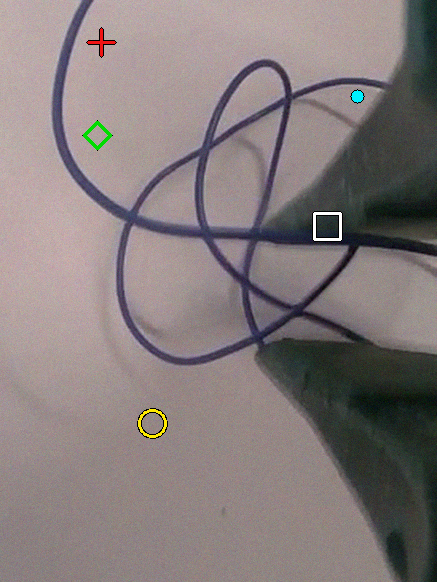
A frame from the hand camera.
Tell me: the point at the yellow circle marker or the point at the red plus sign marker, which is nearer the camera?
the point at the yellow circle marker

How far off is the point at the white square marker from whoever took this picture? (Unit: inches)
4.1 in

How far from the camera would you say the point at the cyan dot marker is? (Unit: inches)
8.0 in

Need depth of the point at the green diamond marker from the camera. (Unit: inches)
8.0 in

